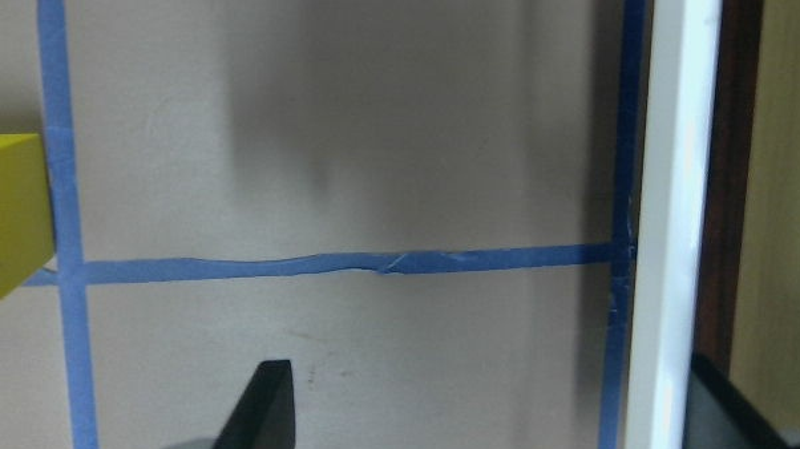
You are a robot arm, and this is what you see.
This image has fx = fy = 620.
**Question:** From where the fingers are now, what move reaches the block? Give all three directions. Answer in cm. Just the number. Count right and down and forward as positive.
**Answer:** [-16.2, -3.1, 6.9]

